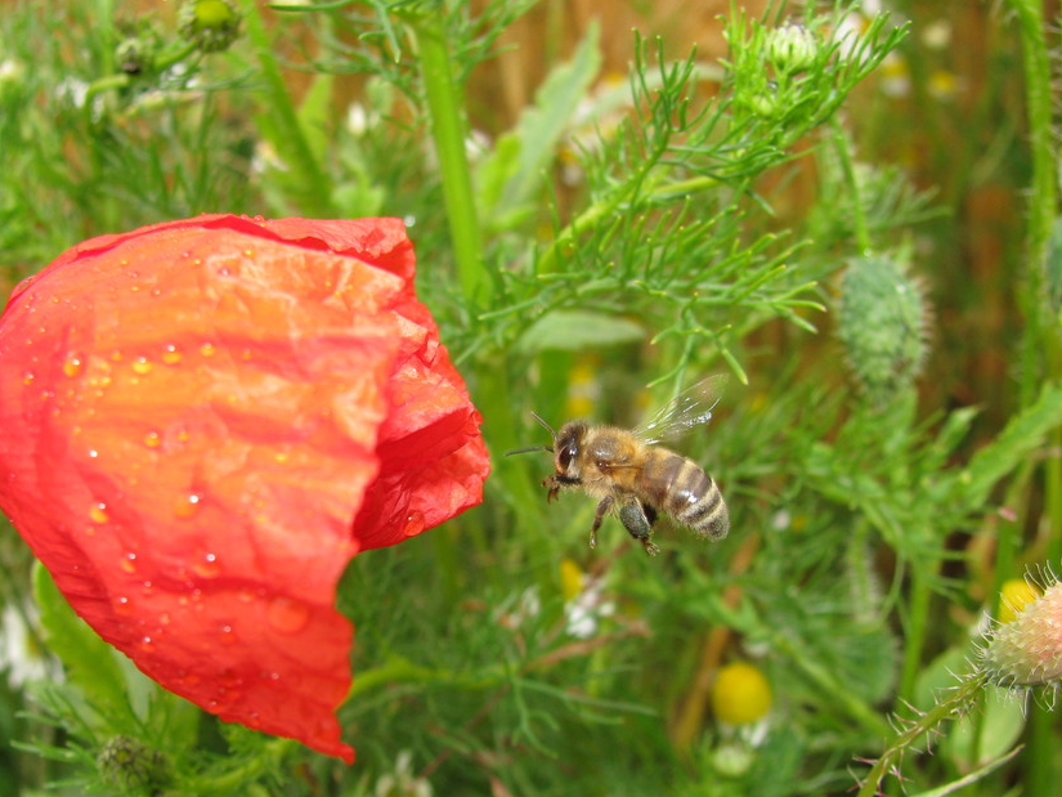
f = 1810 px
- The spot at (322,731) is how far from the camera, in inches? Digits only.
= 5.1
- What's the distance from my viewpoint to the red poppy flower at (224,447), in inches? Digits only.
= 5.0
- I need to know if the spot at (238,677) is closer than 3 inches to the camera. (Y/N)
= N
- Check whether the distance from the camera to the spot at (299,276) exceeds 4 inches. (Y/N)
= Y
